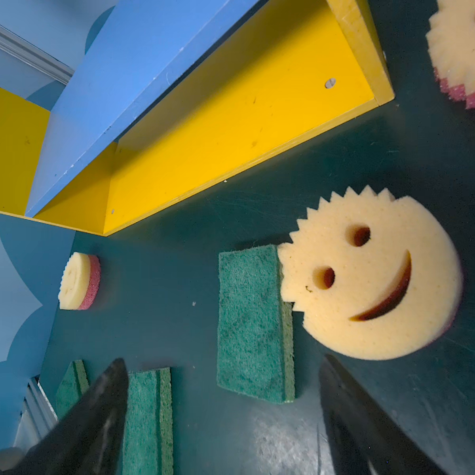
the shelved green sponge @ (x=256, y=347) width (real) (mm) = 70
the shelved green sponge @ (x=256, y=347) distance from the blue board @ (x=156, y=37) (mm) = 251
